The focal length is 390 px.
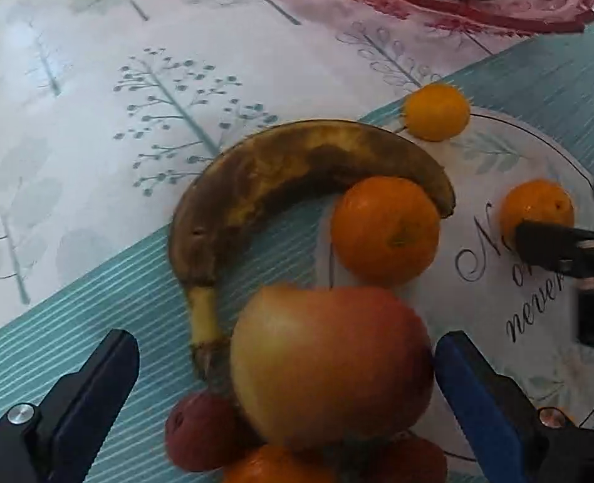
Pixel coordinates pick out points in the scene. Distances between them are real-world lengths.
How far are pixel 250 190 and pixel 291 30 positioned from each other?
141 mm

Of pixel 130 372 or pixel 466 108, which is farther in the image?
pixel 466 108

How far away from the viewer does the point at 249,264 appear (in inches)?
6.84

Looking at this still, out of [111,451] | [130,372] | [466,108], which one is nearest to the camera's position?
[130,372]

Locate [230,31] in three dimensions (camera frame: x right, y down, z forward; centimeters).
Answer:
(-4.4, -14.2, 22.9)

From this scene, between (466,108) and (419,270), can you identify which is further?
(466,108)

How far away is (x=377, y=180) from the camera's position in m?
0.150

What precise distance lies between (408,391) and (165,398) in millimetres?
103

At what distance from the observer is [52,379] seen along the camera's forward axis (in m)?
0.149

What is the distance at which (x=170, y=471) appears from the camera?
0.139 metres

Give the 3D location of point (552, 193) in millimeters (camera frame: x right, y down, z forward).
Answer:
(122, -22, 154)

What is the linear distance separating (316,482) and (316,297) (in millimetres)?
67

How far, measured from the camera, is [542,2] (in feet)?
0.685

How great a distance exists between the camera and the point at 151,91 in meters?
0.209

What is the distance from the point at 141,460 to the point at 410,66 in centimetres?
26.5

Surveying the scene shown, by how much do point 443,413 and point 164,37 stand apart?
0.278 meters

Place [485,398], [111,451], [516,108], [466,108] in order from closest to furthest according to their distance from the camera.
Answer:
[485,398]
[111,451]
[466,108]
[516,108]

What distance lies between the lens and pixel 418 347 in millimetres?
111

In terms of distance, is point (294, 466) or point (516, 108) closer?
point (294, 466)

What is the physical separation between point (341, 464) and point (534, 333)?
0.114 metres

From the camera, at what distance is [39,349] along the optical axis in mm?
154

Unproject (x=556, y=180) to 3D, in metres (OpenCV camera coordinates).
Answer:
(0.162, -0.036, 0.197)

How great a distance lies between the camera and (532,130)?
21.0cm
